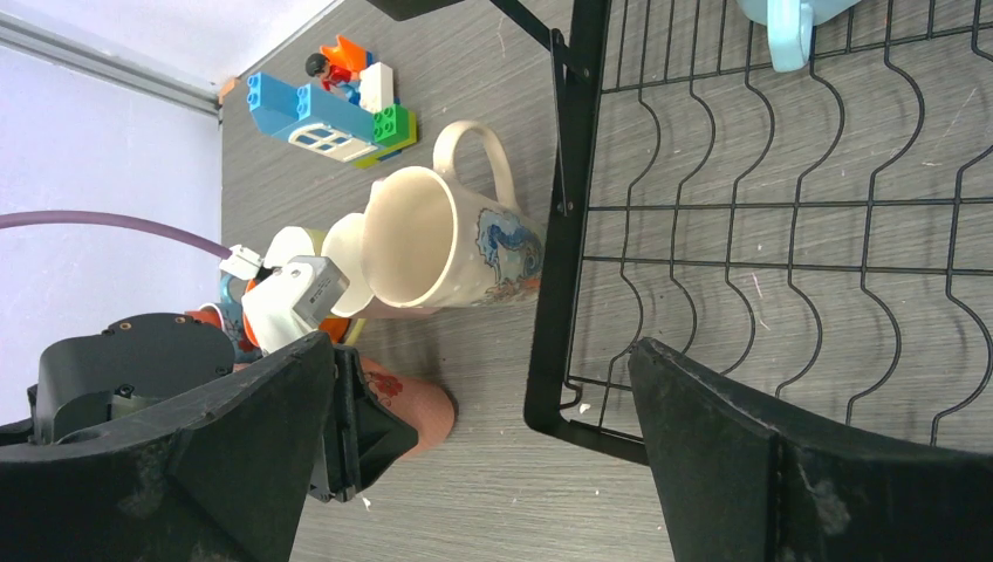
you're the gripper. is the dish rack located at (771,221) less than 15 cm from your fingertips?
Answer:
no
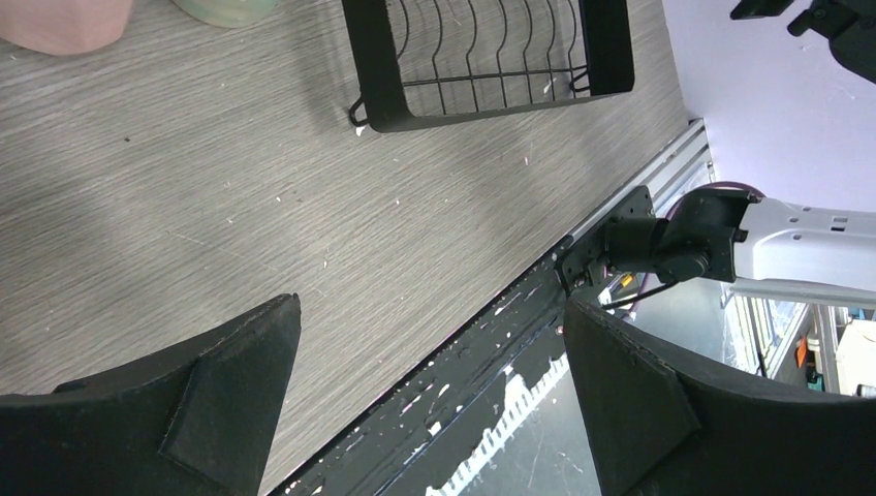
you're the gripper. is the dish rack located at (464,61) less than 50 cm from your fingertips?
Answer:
yes
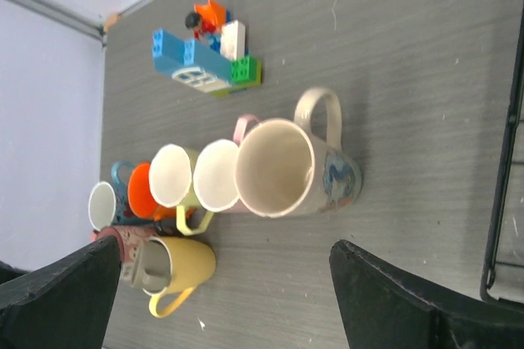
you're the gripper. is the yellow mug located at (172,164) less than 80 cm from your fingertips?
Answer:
yes
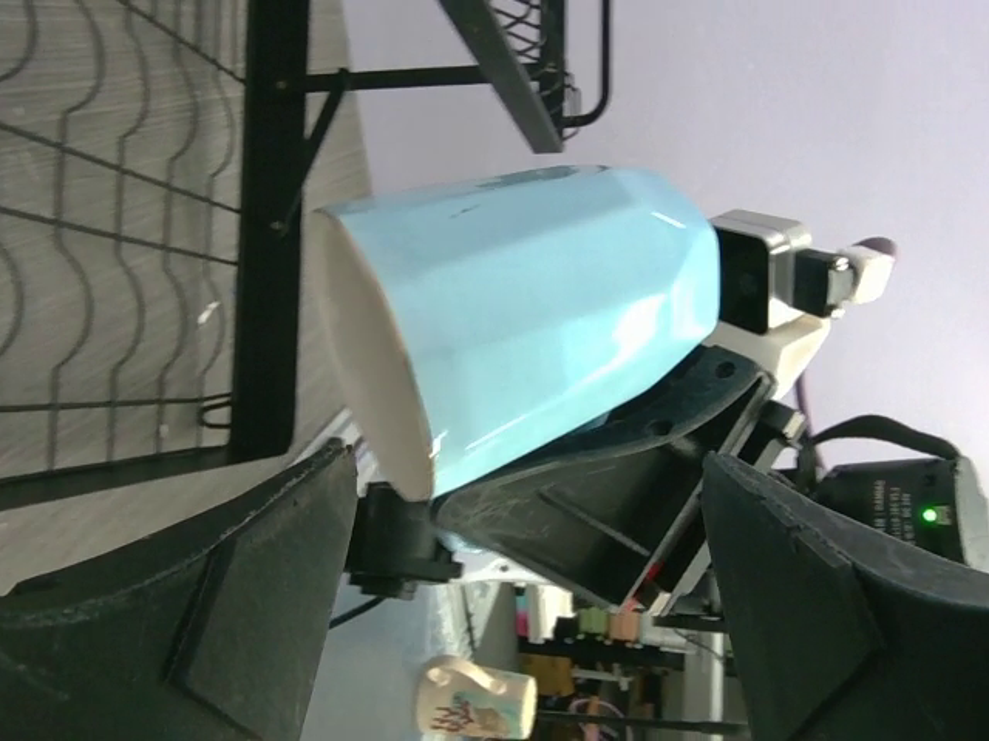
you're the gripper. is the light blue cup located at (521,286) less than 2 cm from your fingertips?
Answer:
no
